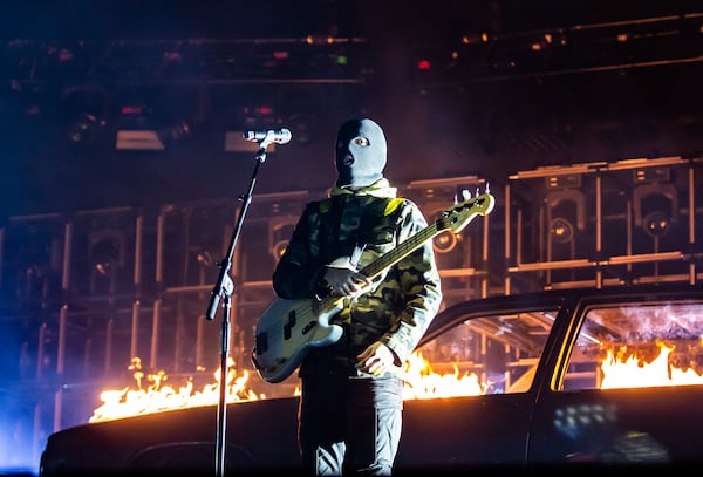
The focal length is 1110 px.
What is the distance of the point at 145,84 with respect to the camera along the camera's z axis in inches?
500

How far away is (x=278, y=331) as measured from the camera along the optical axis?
4.70 meters

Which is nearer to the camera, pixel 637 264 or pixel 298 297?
pixel 298 297

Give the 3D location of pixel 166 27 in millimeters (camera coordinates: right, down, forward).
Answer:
(-2169, -2479, 13078)

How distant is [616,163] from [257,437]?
7.29 metres

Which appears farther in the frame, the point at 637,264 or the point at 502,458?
the point at 637,264

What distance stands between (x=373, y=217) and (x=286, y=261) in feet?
1.42

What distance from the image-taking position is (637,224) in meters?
11.4

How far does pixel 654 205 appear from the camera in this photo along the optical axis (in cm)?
1141

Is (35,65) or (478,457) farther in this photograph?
(35,65)

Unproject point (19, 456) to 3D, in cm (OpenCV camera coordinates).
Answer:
(-383, 251, 1282)

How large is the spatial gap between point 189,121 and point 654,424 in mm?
9541

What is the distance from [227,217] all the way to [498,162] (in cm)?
329

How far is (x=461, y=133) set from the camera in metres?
13.0

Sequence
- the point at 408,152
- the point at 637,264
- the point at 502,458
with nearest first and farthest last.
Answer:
1. the point at 502,458
2. the point at 637,264
3. the point at 408,152

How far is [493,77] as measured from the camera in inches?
463

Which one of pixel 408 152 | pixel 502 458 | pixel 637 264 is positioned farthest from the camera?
pixel 408 152

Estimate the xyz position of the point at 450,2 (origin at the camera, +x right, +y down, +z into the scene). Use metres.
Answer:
(1.09, -2.58, 12.21)

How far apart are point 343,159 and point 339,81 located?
739 cm

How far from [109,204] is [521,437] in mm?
11148

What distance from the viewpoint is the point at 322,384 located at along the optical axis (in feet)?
14.8

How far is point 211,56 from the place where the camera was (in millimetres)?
12266

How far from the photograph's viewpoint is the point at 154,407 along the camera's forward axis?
747cm
